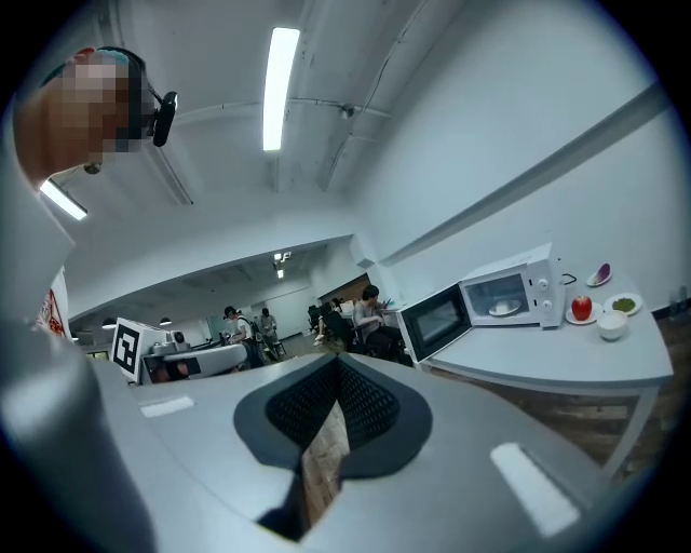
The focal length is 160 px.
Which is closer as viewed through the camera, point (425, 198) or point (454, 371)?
point (454, 371)

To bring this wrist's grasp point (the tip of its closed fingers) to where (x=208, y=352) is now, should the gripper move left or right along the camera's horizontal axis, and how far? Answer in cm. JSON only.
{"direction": "left", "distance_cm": 14.1}

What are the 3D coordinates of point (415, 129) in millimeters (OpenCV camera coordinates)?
(801, -1649, 1411)

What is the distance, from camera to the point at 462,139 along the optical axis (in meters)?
1.05

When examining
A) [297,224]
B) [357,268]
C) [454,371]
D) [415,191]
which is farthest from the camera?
[357,268]

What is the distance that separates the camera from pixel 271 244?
2406 mm

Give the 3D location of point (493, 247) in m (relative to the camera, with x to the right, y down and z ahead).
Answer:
(1.461, -0.253, 1.261)

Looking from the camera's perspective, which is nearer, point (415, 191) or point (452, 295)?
point (452, 295)

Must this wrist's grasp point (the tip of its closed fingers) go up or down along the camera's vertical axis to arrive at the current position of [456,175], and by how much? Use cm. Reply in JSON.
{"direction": "up", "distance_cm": 100.8}

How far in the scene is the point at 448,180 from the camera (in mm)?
1356

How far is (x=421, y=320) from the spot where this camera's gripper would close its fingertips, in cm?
65.7

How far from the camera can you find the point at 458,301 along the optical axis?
0.69m

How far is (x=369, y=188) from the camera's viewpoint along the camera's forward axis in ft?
8.07

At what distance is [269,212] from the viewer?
2.50 meters

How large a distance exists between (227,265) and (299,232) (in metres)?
1.26

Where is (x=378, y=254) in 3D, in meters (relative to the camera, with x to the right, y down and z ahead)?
(0.585, -0.337, 2.798)

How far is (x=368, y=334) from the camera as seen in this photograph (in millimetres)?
1934

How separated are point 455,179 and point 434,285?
1.34m

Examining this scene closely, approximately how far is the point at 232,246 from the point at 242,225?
0.39 meters

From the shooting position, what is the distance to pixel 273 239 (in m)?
2.43

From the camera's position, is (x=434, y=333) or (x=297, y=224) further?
(x=297, y=224)

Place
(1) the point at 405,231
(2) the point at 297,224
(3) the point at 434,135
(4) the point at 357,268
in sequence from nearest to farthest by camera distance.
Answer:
1. (3) the point at 434,135
2. (1) the point at 405,231
3. (2) the point at 297,224
4. (4) the point at 357,268

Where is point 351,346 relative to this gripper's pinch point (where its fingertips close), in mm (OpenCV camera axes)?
(102, 1000, 2142)

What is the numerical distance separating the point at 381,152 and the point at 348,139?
0.51 metres

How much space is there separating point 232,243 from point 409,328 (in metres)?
2.62

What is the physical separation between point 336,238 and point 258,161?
1786mm

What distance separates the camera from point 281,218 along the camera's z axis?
2.55 meters
